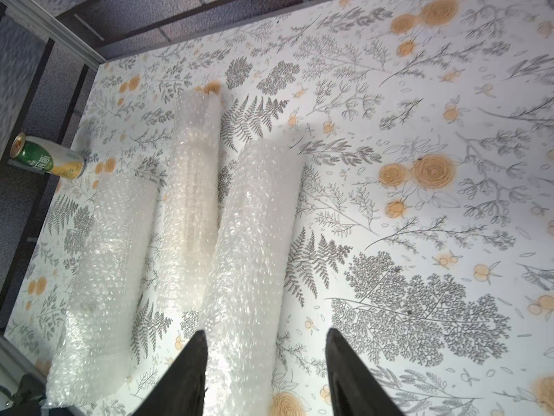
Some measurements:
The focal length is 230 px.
3D dist pixel (522, 387) to pixel (252, 81): 47 cm
3D dist pixel (492, 93) to pixel (489, 149): 6 cm
3D dist pixel (110, 38) to pixel (50, 138): 30 cm
pixel (110, 38) distance from lens: 60 cm
pixel (489, 149) camera range: 26 cm
pixel (63, 166) distance from viewpoint: 51 cm
distance camera to pixel (492, 93): 27 cm
